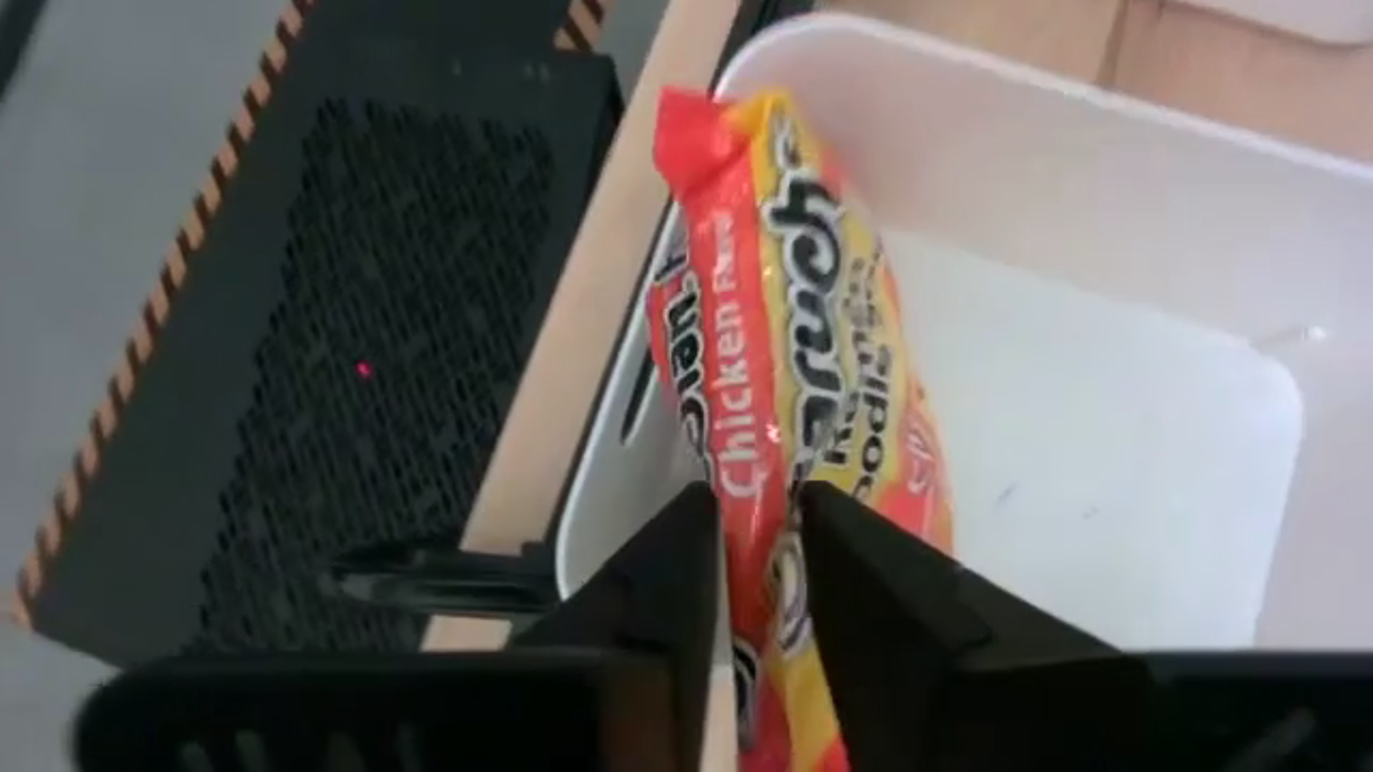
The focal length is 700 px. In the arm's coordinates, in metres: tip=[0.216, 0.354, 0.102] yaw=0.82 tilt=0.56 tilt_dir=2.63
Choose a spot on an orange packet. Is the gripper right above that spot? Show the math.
Orange packet: pixel (799, 387)
Spot straight below the gripper: (757, 513)
Gap right in the picture ≈ 0.007 m
Gap up in the picture ≈ 0.017 m
Picture right, in the arm's axes = (cos(yaw), sin(yaw)) = (cos(0.82), sin(0.82)) = (0.682, 0.731)
Picture up, in the arm's axes = (-sin(yaw), cos(yaw)) = (-0.731, 0.682)
Move = gap right * picture right + gap up * picture up = 0.007 * (0.682, 0.731) + 0.017 * (-0.731, 0.682) = (-0.008, 0.017) m
Goal = tip + move = (0.216, 0.354) + (-0.008, 0.017) = (0.208, 0.371) m
Length of the move = sqrt((-0.008)^2 + 0.017^2) = 0.019 m
Lined up (within 0.02 m)? 0.019 < 0.02, so yes
